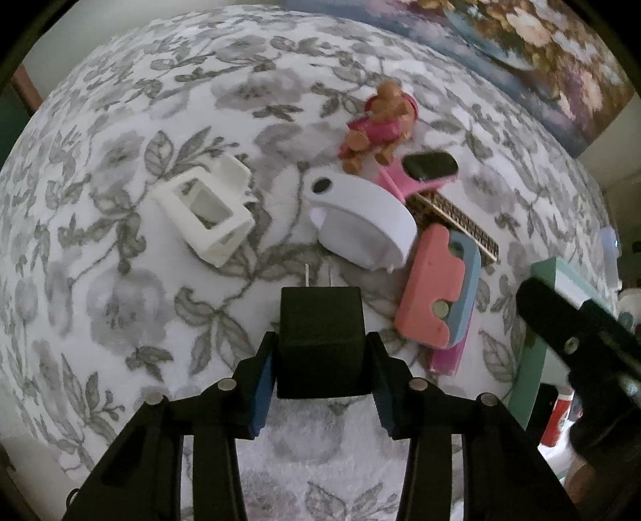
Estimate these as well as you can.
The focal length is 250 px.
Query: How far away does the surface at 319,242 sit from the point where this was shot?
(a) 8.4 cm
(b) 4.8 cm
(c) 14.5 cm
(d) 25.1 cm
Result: c
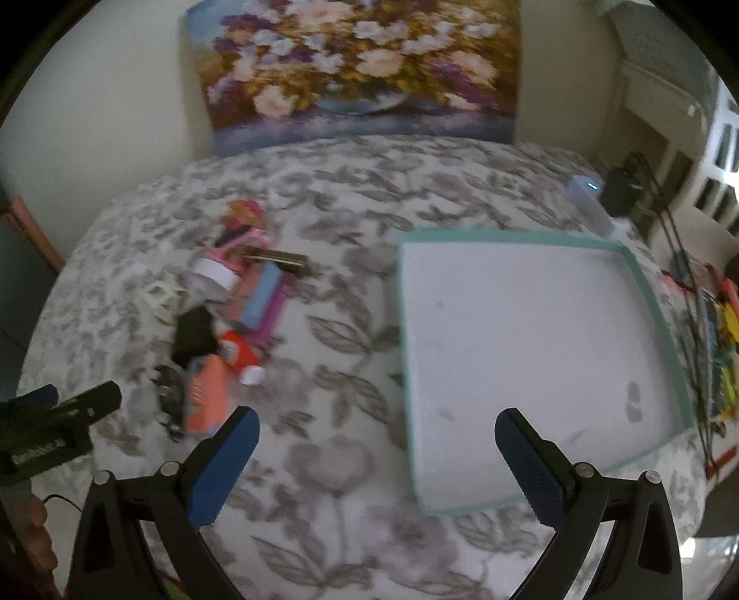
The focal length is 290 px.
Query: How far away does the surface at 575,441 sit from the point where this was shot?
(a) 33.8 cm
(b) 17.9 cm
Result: b
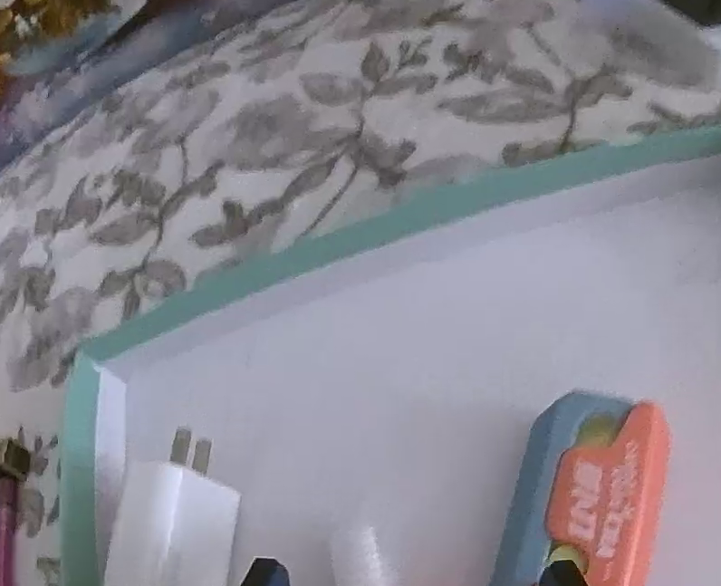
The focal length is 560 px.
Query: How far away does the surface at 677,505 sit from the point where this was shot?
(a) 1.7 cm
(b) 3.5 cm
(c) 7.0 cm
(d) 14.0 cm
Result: d
